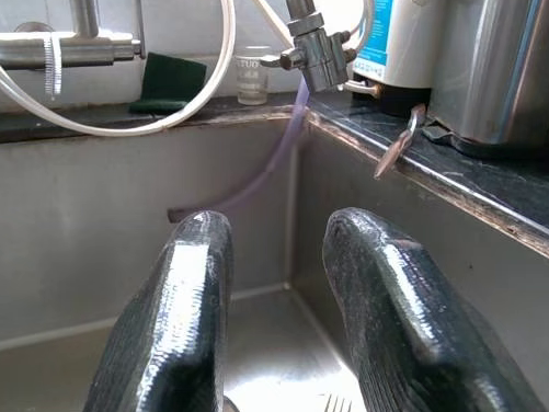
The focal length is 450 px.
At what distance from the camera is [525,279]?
250 mm

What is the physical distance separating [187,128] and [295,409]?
0.285m

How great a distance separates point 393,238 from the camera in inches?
3.20

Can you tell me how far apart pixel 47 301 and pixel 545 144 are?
1.556 feet

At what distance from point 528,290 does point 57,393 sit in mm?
403

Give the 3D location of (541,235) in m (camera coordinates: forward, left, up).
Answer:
(0.242, -0.143, -0.015)

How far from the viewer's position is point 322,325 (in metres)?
0.493

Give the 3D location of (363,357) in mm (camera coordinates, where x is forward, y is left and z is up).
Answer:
(81, -16, -27)

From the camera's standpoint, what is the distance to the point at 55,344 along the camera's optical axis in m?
0.455

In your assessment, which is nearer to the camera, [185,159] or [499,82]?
[499,82]

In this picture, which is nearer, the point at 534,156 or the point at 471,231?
the point at 471,231

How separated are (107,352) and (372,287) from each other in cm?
4.3

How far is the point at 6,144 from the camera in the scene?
37.0cm

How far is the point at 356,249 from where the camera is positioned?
0.085 meters

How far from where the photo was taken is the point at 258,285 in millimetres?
545

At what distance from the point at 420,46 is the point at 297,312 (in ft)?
1.036

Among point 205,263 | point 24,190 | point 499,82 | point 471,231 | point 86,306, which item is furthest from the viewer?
point 86,306

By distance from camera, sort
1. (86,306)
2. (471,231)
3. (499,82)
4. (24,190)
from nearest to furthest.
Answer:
(471,231)
(499,82)
(24,190)
(86,306)

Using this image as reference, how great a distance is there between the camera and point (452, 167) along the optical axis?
31.8cm

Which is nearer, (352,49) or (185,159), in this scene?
(352,49)

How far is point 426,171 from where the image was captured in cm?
31.5

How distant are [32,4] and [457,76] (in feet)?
1.261

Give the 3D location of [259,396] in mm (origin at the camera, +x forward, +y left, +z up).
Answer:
(421, 15, -181)
